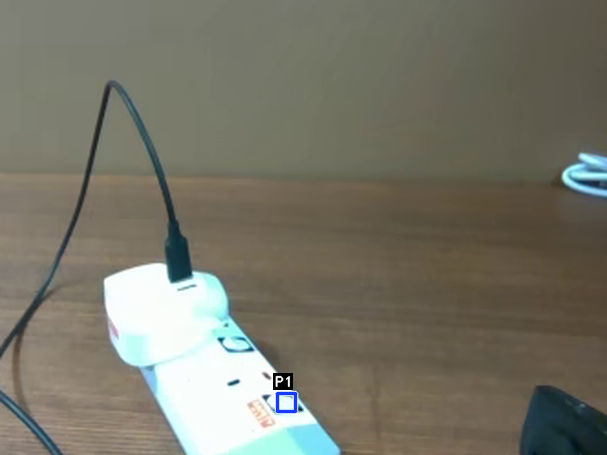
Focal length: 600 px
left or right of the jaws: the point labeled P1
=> right
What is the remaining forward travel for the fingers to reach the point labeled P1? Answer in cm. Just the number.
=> 17.1
